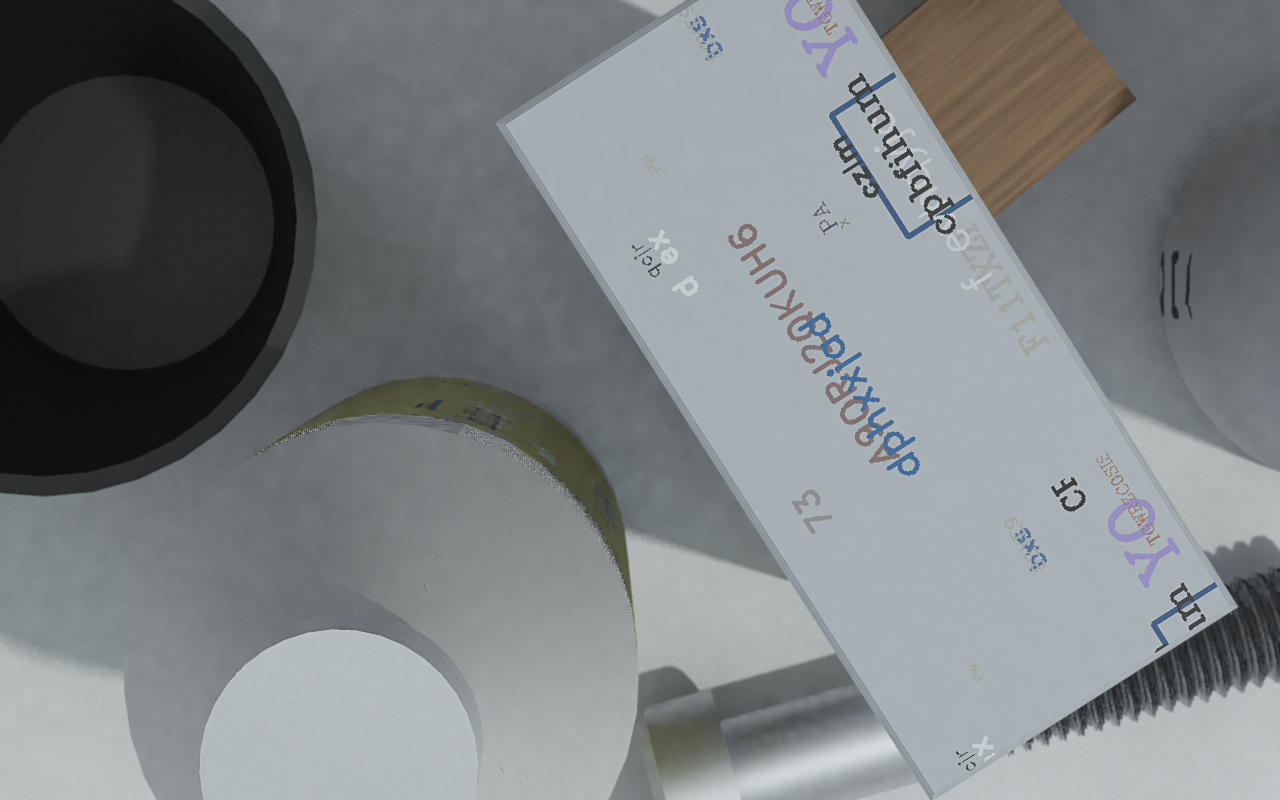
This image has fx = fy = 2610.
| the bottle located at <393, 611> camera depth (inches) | 11.9 |
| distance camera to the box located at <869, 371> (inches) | 11.2 |
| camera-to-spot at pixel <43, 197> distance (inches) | 18.0 |
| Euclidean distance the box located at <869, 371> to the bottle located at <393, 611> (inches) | 2.5 |
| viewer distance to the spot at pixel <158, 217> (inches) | 18.0 |
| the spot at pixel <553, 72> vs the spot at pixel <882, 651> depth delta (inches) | 6.9 |
